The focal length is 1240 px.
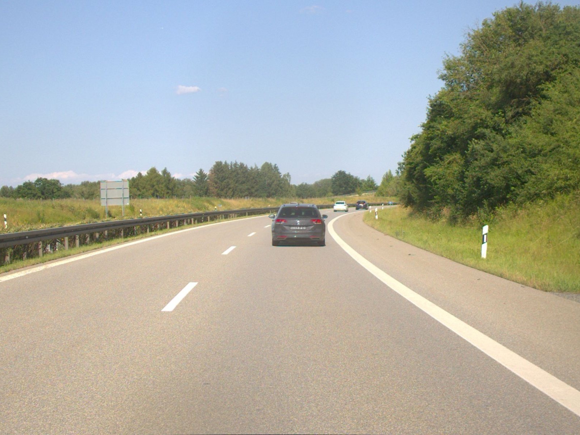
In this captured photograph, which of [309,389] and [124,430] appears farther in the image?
[309,389]

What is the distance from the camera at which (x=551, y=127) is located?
167 ft

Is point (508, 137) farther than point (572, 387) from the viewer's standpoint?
Yes

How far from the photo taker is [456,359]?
11996 mm

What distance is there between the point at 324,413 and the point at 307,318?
6.99 metres

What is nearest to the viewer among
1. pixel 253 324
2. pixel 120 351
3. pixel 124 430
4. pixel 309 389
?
pixel 124 430

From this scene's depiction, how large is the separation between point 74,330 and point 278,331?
2.34 meters

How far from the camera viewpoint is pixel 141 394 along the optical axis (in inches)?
380

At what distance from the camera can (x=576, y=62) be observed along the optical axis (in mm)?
55850

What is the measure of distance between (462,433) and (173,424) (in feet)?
6.36

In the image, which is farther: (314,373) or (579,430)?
(314,373)

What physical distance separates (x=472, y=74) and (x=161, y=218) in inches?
1014

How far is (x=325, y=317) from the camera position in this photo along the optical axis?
16.2m

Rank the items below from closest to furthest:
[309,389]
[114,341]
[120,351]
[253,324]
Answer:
1. [309,389]
2. [120,351]
3. [114,341]
4. [253,324]

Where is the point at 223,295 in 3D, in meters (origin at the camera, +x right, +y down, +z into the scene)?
(-1.04, 1.21, 19.39)

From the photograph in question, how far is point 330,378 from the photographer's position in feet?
35.2

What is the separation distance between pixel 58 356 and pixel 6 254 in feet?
54.9

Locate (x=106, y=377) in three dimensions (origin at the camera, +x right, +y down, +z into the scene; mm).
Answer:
(-1554, 1346, 10486)

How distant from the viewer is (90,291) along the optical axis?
19.7 m

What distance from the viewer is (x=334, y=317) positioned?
53.0 feet

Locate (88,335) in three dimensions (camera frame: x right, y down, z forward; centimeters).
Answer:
(-221, 129, 1360)

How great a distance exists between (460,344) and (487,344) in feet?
0.99

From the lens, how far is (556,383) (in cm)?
1054
